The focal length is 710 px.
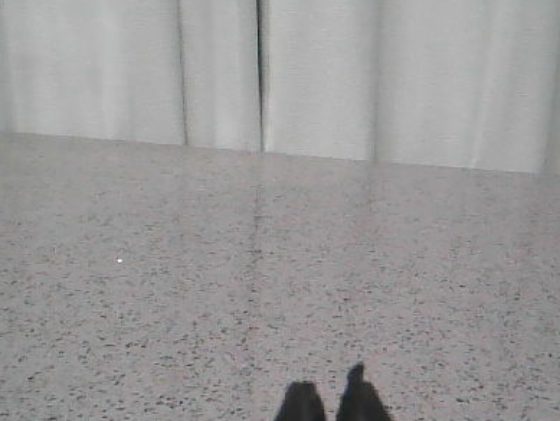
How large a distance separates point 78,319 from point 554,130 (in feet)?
1.56

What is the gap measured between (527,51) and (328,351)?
0.40 m

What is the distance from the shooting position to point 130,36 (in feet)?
2.15

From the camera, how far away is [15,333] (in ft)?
1.11

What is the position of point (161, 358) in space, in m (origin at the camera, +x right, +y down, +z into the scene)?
(-0.052, 0.066, 0.320)

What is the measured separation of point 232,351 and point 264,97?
371 mm

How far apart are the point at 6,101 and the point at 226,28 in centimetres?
22.5

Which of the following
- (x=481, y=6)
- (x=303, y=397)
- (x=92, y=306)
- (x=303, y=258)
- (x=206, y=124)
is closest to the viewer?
(x=303, y=397)

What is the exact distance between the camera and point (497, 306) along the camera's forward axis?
0.38m

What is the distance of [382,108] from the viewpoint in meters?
0.67

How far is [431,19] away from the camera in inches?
24.73

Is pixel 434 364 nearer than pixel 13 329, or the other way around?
pixel 434 364

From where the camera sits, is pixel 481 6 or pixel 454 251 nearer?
pixel 454 251

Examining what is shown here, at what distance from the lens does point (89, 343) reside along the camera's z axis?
0.33 m

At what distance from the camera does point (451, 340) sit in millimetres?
341

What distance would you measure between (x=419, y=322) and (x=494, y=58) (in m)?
0.34

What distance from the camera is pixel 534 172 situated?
25.52 inches

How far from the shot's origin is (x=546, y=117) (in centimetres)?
63.4

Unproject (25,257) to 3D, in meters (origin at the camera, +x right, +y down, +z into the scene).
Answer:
(-0.145, 0.027, 0.421)

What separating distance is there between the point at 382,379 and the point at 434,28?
1.349 feet

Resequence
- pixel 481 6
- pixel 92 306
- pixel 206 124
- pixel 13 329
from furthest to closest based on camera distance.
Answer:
1. pixel 206 124
2. pixel 481 6
3. pixel 92 306
4. pixel 13 329

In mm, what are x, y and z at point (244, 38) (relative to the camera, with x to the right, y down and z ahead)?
(-31, -152, 637)

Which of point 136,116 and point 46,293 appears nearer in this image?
point 46,293
